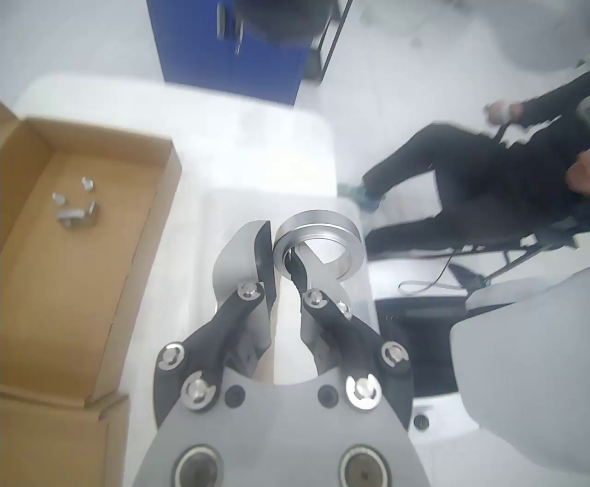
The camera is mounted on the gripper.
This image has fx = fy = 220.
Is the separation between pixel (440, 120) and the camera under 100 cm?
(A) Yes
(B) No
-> (B) No
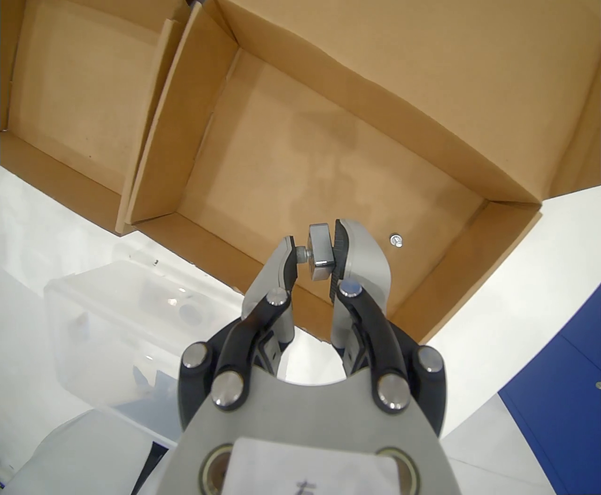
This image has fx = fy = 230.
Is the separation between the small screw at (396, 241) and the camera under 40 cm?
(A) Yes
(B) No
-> (A) Yes
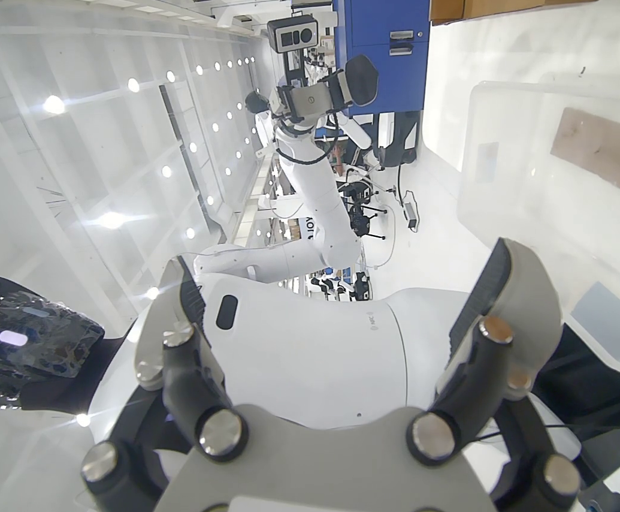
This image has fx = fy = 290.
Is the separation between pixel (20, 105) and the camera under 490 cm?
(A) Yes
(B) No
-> (A) Yes
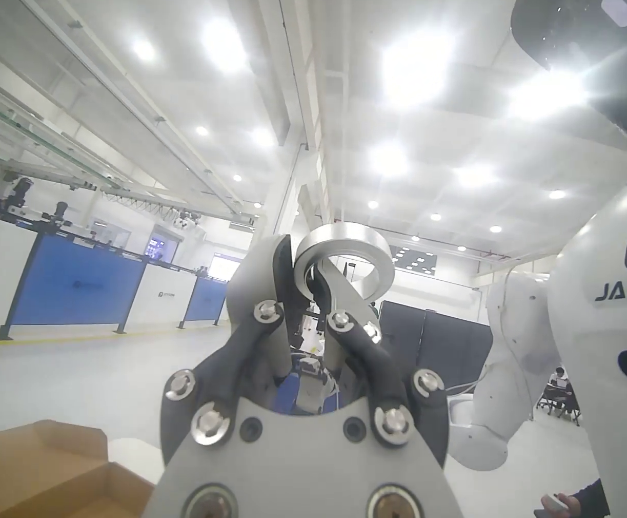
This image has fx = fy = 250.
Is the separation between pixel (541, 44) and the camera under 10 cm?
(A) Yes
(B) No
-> (B) No
